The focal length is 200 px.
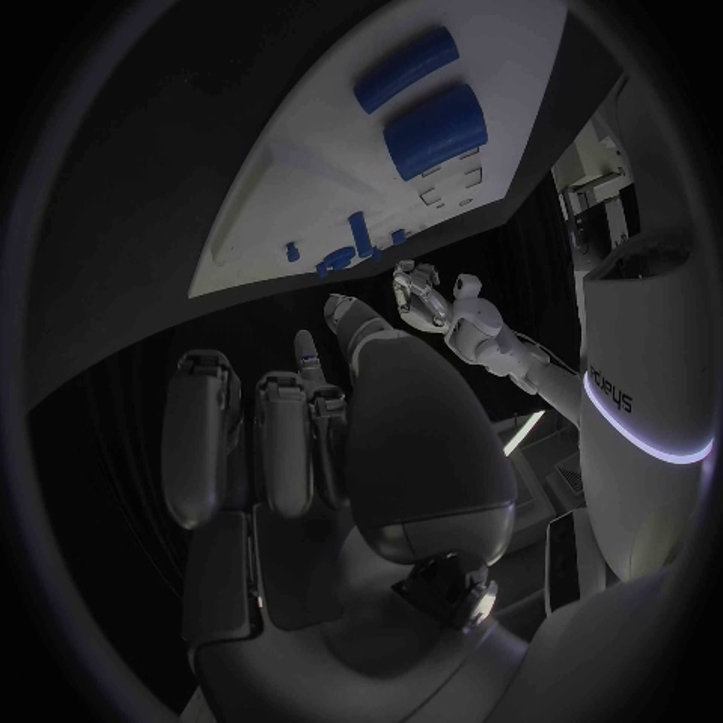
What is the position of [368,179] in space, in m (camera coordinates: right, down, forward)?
(0.012, -0.127, 0.153)

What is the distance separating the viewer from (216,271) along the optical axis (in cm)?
19.3

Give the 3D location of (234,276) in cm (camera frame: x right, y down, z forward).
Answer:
(-15.9, -8.8, 23.1)

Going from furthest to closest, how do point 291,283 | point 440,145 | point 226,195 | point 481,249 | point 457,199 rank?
point 481,249 > point 291,283 > point 457,199 > point 226,195 > point 440,145

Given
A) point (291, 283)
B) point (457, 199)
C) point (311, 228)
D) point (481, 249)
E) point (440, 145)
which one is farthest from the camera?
point (481, 249)

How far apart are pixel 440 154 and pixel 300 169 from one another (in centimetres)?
8.4

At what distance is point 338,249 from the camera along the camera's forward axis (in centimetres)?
31.9

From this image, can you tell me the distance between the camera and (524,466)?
1775 mm

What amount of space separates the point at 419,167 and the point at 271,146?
8.8 centimetres

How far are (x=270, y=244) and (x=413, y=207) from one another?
19.1 cm

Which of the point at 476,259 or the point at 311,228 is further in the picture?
the point at 476,259

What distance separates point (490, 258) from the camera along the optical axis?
3.726ft

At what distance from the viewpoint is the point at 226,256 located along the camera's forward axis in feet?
0.488

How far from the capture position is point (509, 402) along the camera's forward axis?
1154 mm

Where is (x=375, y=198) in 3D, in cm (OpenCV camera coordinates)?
(2.0, -12.8, 17.6)

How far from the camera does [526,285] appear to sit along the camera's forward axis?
1104 mm

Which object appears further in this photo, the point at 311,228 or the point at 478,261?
the point at 478,261

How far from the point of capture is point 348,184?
5.47 inches

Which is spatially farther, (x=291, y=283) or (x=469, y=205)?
(x=291, y=283)

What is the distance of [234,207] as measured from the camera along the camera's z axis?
0.111 m

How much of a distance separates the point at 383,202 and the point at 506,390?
141.8cm

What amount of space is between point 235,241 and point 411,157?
13.7 cm

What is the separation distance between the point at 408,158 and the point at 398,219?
0.623 feet
